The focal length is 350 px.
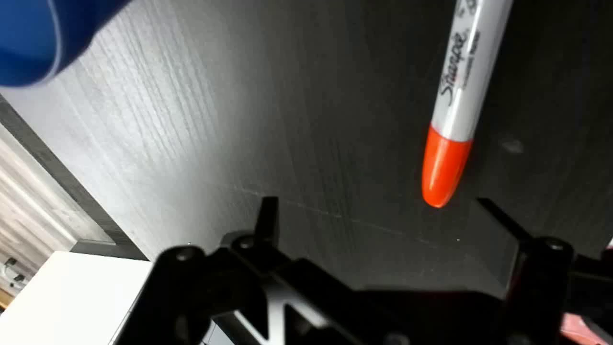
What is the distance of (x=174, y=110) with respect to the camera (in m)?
0.219

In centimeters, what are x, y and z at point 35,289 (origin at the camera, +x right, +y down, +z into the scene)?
(-186.9, 79.3, 240.3)

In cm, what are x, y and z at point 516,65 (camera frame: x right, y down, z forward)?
(9.0, -4.7, 15.2)

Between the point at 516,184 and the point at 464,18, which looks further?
the point at 516,184

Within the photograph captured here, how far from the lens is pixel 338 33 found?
161 millimetres

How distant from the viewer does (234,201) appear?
270mm

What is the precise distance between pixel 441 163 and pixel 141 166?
0.709 feet

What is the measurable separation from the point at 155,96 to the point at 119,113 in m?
0.038

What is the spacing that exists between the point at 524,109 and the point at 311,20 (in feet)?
0.351

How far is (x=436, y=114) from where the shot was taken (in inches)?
6.45

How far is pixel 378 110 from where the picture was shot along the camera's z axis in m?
0.184

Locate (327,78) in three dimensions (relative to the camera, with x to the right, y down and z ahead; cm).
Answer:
(0.9, -4.8, 17.8)

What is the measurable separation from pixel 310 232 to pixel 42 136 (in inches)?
8.72

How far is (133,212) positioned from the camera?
323mm

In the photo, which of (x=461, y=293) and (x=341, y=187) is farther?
(x=341, y=187)

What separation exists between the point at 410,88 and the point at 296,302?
0.405 ft

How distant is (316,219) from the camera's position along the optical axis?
0.261m

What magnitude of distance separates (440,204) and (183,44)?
0.542 feet

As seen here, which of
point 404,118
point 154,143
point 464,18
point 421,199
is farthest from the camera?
point 154,143

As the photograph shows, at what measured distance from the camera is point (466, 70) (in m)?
0.140

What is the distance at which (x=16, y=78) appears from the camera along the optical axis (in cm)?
11.3

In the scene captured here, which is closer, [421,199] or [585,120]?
[585,120]

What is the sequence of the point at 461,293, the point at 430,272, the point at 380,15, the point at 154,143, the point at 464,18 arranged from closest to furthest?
the point at 461,293 < the point at 464,18 < the point at 380,15 < the point at 154,143 < the point at 430,272
